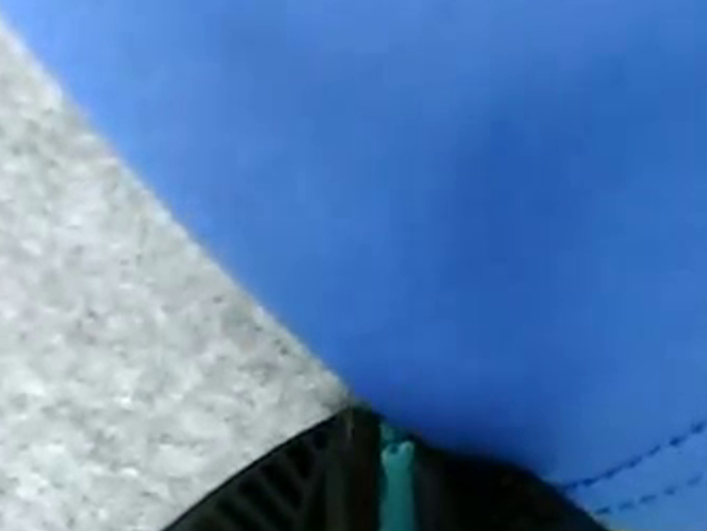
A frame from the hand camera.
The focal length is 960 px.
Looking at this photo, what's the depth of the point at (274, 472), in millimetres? 110 mm
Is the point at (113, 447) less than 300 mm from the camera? yes
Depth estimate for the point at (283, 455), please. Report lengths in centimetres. 11.1 cm
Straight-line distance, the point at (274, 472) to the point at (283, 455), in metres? 0.002 m
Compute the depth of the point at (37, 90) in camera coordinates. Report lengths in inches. 3.8 in
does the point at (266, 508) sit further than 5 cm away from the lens yes
